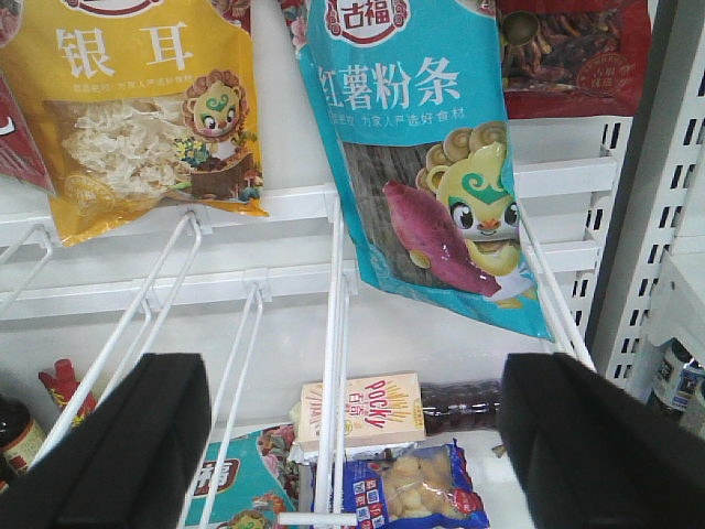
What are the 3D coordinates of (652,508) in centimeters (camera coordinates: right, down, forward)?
(4.2, 3.5, 7.5)

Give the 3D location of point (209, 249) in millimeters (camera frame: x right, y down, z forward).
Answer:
(-151, -1, 588)

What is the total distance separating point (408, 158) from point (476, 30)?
0.336ft

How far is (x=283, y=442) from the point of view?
0.69 meters

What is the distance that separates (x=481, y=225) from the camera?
40.4 cm

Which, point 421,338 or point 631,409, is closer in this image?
point 631,409

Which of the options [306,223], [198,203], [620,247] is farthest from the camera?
[620,247]

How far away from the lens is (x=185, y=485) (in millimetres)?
104

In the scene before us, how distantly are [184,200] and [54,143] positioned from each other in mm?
107

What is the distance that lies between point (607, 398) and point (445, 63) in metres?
0.29

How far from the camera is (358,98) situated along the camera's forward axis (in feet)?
1.32

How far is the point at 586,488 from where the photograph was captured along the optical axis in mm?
80

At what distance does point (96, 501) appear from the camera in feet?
0.24

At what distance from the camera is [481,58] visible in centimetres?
33.9

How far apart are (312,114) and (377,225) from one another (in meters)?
0.12

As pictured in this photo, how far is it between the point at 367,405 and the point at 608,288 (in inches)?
13.32

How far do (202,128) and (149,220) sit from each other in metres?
0.14

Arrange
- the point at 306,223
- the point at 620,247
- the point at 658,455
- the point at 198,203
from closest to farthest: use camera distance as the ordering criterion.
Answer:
the point at 658,455
the point at 198,203
the point at 306,223
the point at 620,247

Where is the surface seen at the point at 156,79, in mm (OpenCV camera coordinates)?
(-144, -127, 409)

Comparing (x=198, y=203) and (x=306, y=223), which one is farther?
(x=306, y=223)

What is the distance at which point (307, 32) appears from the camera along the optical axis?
426 millimetres

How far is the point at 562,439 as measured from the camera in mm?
90

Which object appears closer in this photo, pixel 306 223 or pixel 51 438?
pixel 51 438
